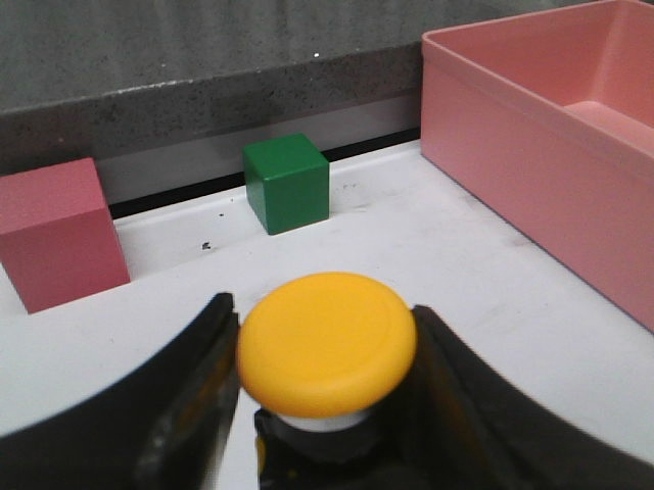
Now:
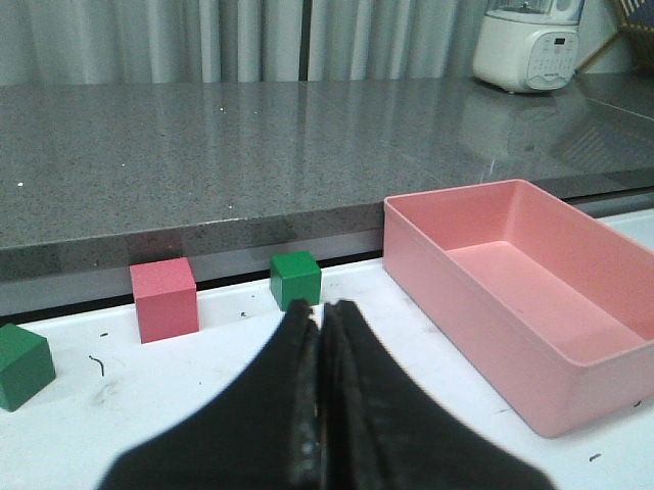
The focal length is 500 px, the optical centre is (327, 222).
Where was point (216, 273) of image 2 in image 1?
[159, 183]
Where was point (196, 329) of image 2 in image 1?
[125, 279]
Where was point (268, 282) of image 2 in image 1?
[245, 190]
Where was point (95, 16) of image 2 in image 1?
out of view
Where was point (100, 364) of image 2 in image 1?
out of view
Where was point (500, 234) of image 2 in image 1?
[588, 91]
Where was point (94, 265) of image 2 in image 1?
out of view
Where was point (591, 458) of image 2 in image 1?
out of view
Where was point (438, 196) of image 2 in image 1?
[509, 27]
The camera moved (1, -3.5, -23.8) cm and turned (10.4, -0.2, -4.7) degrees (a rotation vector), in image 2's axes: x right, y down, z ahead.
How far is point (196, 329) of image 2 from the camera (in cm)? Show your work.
Same point in image 1: (125, 279)
Lens distortion: small
With the camera's turn undone = (125, 279) rotated by (-10.4, 0.2, 4.7) degrees = (112, 356)
Disparity in x = 112 - 196 = -84 px
Pixels from centre = 112 - 327 = -215 px
Depth = (focal length * move right - pixels from centre * move ahead) / disparity = (500 * 1 - (-215) * (-23.8)) / (-84) = (500 - 5117) / (-84) = -4617 / (-84) = 55.0 cm
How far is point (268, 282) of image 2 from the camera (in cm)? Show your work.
Same point in image 1: (245, 190)
Lens distortion: small
With the camera's turn undone = (245, 190) rotated by (-10.4, 0.2, 4.7) degrees = (246, 274)
Disparity in x = 246 - 268 = -22 px
Pixels from centre = 246 - 327 = -81 px
Depth = (focal length * move right - pixels from centre * move ahead) / disparity = (500 * 1 - (-81) * (-23.8)) / (-22) = (500 - 1927.8) / (-22) = -1427.8 / (-22) = 64.9 cm
